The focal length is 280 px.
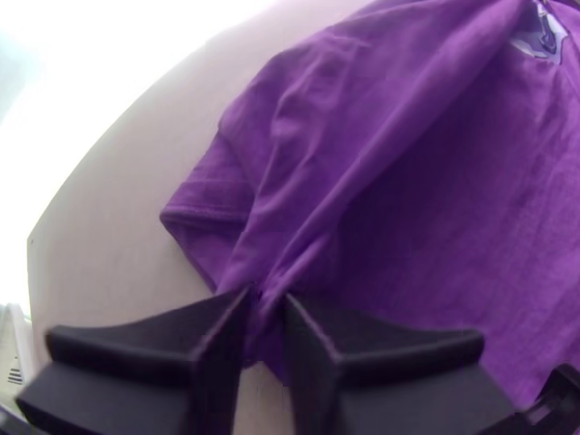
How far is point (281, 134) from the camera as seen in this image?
0.463 ft

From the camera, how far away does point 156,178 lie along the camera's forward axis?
207 mm

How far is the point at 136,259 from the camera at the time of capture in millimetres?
180

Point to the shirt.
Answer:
(395, 162)

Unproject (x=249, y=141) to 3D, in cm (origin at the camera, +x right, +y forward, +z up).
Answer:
(-2.2, 14.8, 4.2)

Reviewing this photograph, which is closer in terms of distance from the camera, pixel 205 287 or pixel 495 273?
pixel 495 273

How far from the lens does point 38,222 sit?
27.3 cm

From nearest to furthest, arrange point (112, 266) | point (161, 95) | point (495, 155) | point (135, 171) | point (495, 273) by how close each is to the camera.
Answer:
point (495, 273) < point (495, 155) < point (112, 266) < point (135, 171) < point (161, 95)

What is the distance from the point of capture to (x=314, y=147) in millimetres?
135

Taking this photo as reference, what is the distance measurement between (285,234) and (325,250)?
19 mm

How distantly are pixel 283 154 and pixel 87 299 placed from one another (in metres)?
0.202

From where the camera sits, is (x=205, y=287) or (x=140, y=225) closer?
(x=205, y=287)

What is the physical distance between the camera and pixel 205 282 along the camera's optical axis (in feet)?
0.511

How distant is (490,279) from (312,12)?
0.296 metres

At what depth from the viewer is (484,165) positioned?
0.423ft

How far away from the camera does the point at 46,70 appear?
0.276m

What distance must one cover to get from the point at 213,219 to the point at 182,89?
7.34 inches

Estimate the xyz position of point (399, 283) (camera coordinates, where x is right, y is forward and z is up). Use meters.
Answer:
(0.051, 0.121, -0.031)
